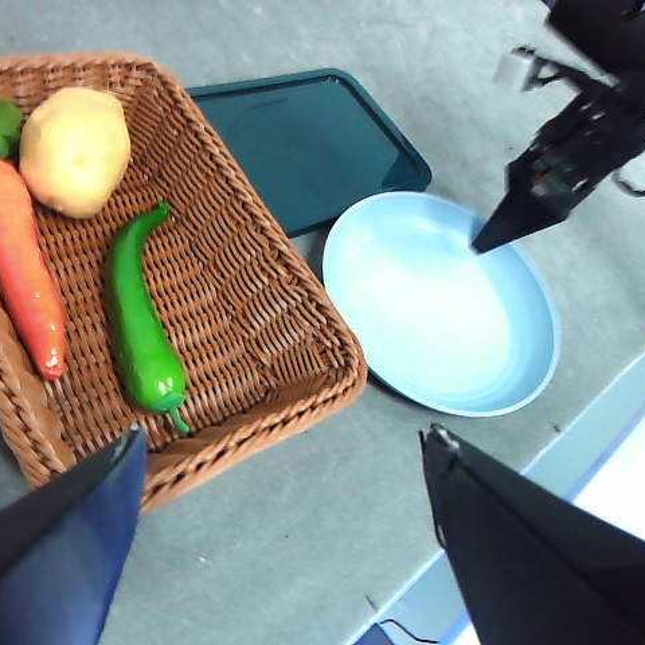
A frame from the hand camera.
**Question:** To find the orange-red carrot in the image after spotting the pepper at pixel (x=140, y=316), should I look right or left?
a: right b: left
**Answer:** b

**Question:** If someone named the wrong side of the orange-red carrot for the pepper at pixel (x=140, y=316) from the camera's view, which side would the error say: right or left?
a: left b: right
**Answer:** a

**Question:** Which side of centre would the yellow-brown potato appear on in a copy of this photo wrongly mirrored left-to-right twice, right or left?
a: right b: left
**Answer:** b

**Question:** Say the yellow-brown potato is blown leftward. Does it drift toward the edge or the middle of the image?
a: the edge b: the middle
**Answer:** a

**Question:** If rows were numbered upward starting from the bottom edge, which of the orange-red carrot or the yellow-brown potato would be in a lower-numbered row?
a: the orange-red carrot b: the yellow-brown potato
**Answer:** a

